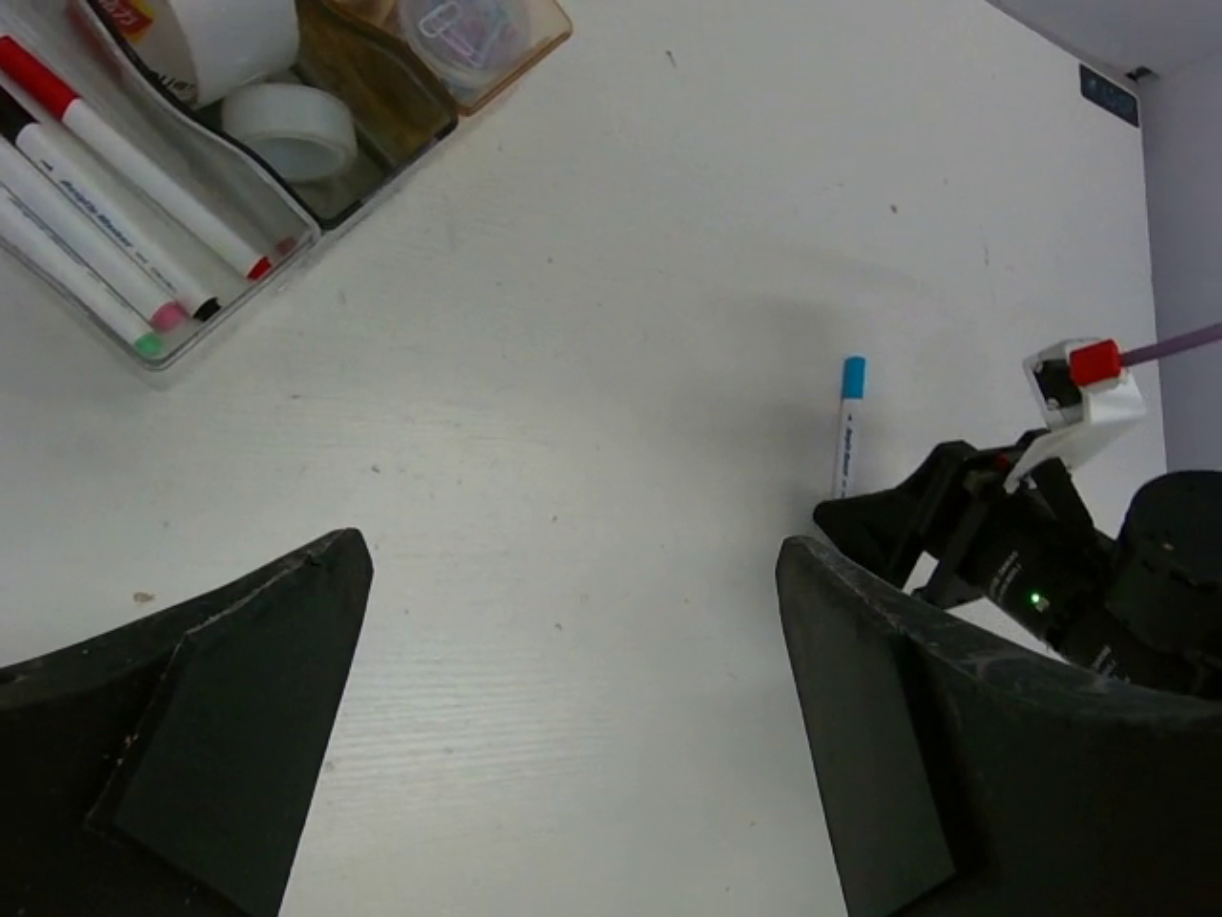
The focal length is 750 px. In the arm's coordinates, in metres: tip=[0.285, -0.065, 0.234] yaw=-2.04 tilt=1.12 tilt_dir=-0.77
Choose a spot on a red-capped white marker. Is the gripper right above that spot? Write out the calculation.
Red-capped white marker: pixel (58, 96)
Going straight down, the gripper lands at: (335, 567)
Gap right in the image ~ -0.118 m
Gap up in the image ~ 0.178 m
Image right, in the arm's axes = (cos(yaw), sin(yaw)) = (cos(-2.04), sin(-2.04)) = (-0.452, -0.892)
Image up, in the arm's axes = (-sin(yaw), cos(yaw)) = (0.892, -0.452)
Move = gap right * image right + gap up * image up = -0.118 * (-0.452, -0.892) + 0.178 * (0.892, -0.452) = (0.212, 0.025) m
New position = tip + move = (0.285, -0.065) + (0.212, 0.025) = (0.497, -0.040) m
Length of the move = sqrt(0.212**2 + 0.025**2) = 0.213 m
Lined up (within 0.02 m)? 0.213 >= 0.02, so no
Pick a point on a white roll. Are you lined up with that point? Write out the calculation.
White roll: pixel (205, 46)
Going straight down, the gripper lands at: (335, 567)
Gap right in the image ~ -0.072 m
Gap up in the image ~ 0.181 m
Image right, in the arm's axes = (cos(yaw), sin(yaw)) = (cos(-2.04), sin(-2.04)) = (-0.452, -0.892)
Image up, in the arm's axes = (-sin(yaw), cos(yaw)) = (0.892, -0.452)
Move = gap right * image right + gap up * image up = -0.072 * (-0.452, -0.892) + 0.181 * (0.892, -0.452) = (0.194, -0.018) m
New position = tip + move = (0.285, -0.065) + (0.194, -0.018) = (0.479, -0.083) m
Length of the move = sqrt(0.194**2 + (-0.018)**2) = 0.195 m
Lined up (within 0.02 m)? 0.195 >= 0.02, so no
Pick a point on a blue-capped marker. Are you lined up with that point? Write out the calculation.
Blue-capped marker: pixel (854, 367)
Going straight down, the gripper lands at: (335, 567)
Gap right in the image ~ 0.325 m
Gap up in the image ~ 0.137 m
Image right, in the arm's axes = (cos(yaw), sin(yaw)) = (cos(-2.04), sin(-2.04)) = (-0.452, -0.892)
Image up, in the arm's axes = (-sin(yaw), cos(yaw)) = (0.892, -0.452)
Move = gap right * image right + gap up * image up = 0.325 * (-0.452, -0.892) + 0.137 * (0.892, -0.452) = (-0.025, -0.352) m
New position = tip + move = (0.285, -0.065) + (-0.025, -0.352) = (0.260, -0.417) m
Length of the move = sqrt((-0.025)**2 + (-0.352)**2) = 0.353 m
Lined up (within 0.02 m)? 0.353 >= 0.02, so no
